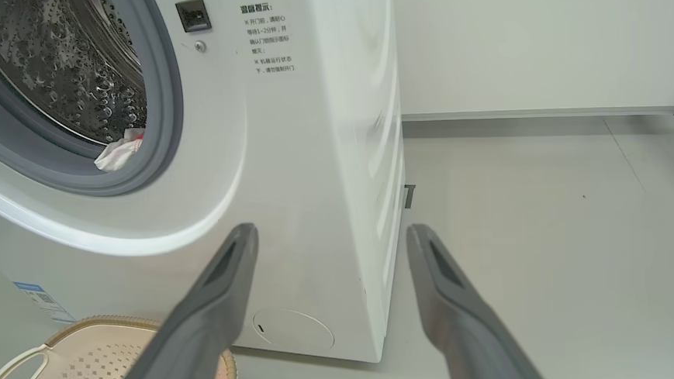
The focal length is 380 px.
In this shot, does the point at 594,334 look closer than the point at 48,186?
No

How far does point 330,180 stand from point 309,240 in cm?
7.5

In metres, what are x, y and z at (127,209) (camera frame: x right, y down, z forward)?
(-0.236, 0.021, 0.408)

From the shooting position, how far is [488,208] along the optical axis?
73.7 centimetres

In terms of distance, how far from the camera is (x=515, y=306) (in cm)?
55.3

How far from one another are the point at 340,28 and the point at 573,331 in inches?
19.36

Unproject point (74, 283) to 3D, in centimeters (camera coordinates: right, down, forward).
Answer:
(-37.2, 13.0, 49.6)

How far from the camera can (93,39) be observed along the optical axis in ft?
2.135

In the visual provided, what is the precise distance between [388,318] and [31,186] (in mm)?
502

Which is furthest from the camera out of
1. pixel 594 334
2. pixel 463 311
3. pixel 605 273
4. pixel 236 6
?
pixel 605 273

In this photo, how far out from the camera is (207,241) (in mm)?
383

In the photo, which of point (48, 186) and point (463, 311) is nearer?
point (463, 311)

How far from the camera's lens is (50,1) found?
590 millimetres

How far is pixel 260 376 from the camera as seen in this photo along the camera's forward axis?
51.1 centimetres

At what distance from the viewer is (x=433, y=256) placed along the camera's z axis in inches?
4.07

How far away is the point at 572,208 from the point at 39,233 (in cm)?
83.3

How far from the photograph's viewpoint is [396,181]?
2.220ft

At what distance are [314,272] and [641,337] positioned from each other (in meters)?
0.444

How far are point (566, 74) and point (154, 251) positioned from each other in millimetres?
820

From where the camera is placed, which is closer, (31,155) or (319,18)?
(319,18)

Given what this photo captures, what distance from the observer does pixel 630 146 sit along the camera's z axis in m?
0.822

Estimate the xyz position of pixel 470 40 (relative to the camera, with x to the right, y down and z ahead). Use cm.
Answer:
(25.8, -29.3, 79.7)

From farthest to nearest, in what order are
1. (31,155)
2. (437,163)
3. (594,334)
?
(437,163), (594,334), (31,155)
